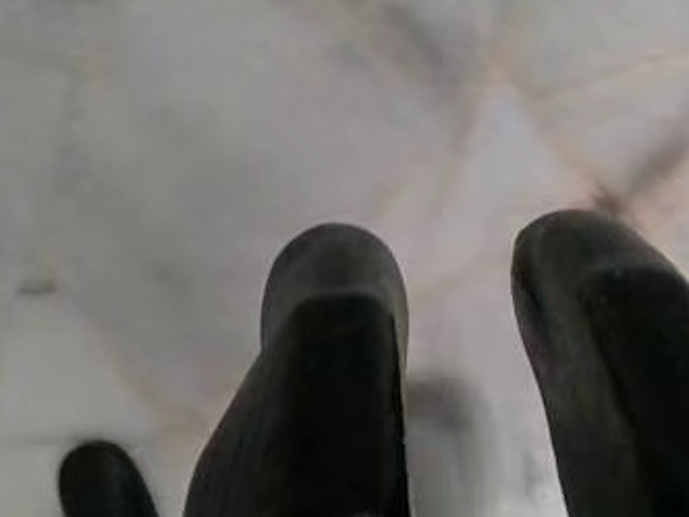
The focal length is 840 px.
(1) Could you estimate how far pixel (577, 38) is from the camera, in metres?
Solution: About 0.632 metres
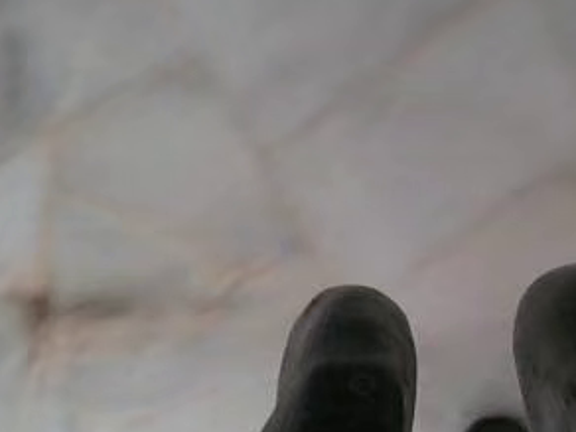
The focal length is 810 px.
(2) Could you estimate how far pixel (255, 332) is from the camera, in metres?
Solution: About 0.658 metres
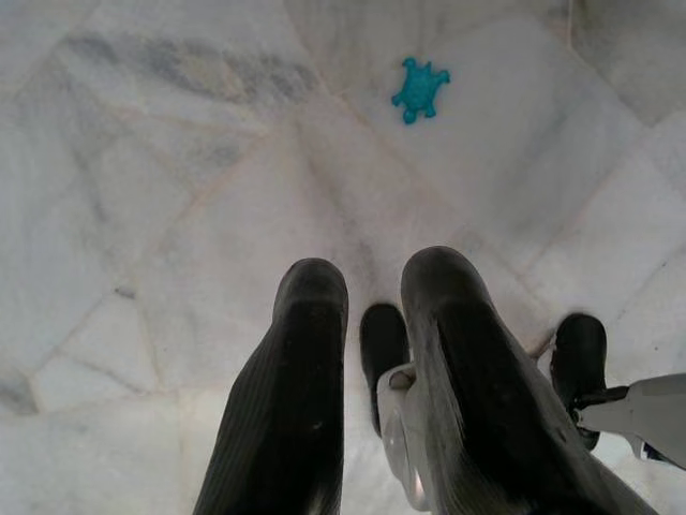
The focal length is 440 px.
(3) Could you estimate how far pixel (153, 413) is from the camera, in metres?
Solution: About 0.652 metres
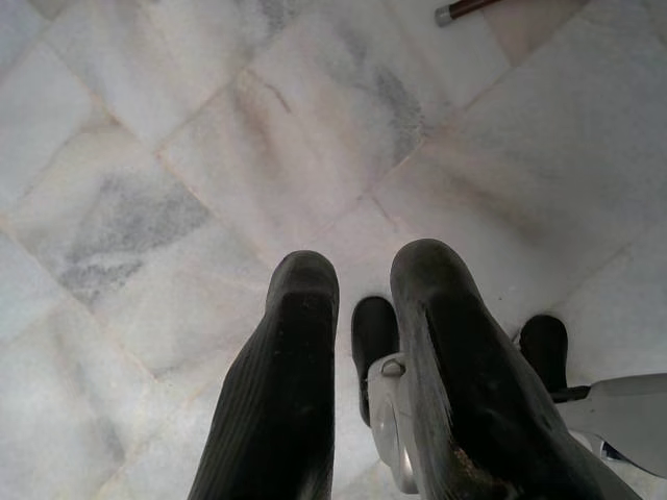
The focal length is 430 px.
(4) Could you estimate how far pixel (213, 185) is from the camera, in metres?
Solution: About 0.667 metres
